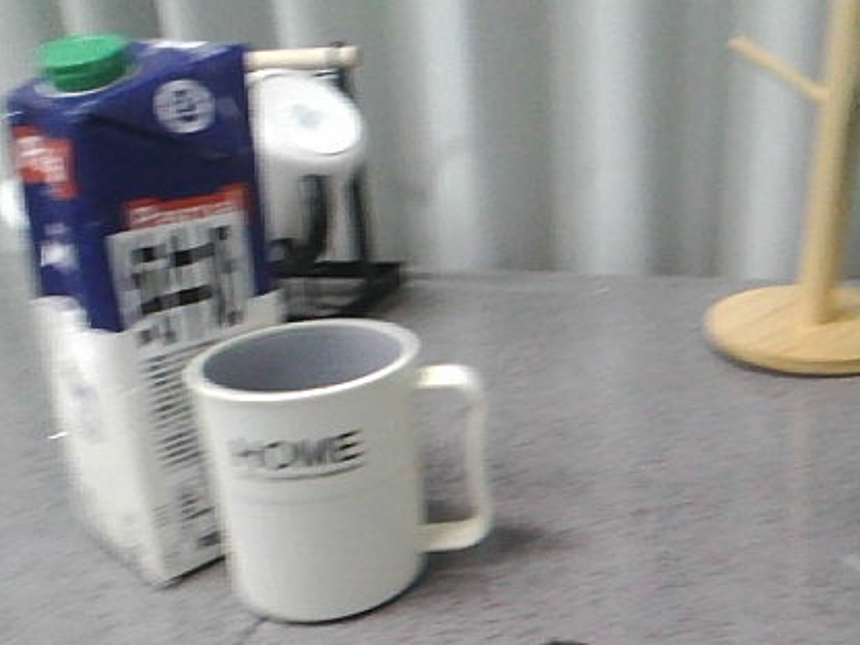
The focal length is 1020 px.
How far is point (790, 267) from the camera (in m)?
0.769
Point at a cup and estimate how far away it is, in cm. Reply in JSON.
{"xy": [302, 404], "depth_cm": 35.1}
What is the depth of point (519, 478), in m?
0.494
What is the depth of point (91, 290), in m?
0.365
